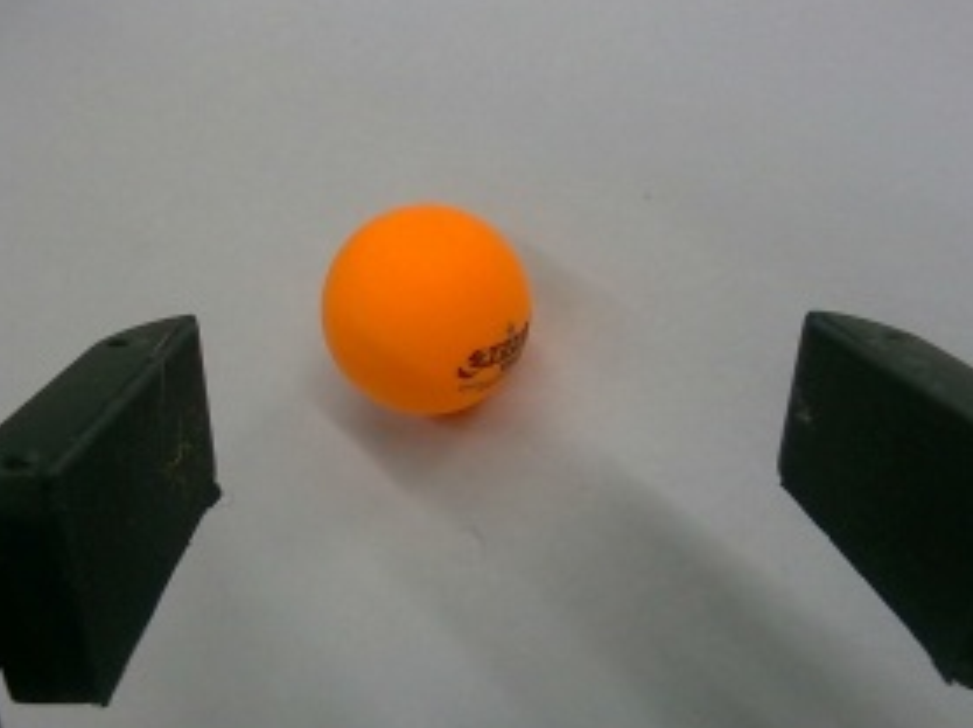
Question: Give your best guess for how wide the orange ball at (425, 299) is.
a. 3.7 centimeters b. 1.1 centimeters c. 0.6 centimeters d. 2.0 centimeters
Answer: a.

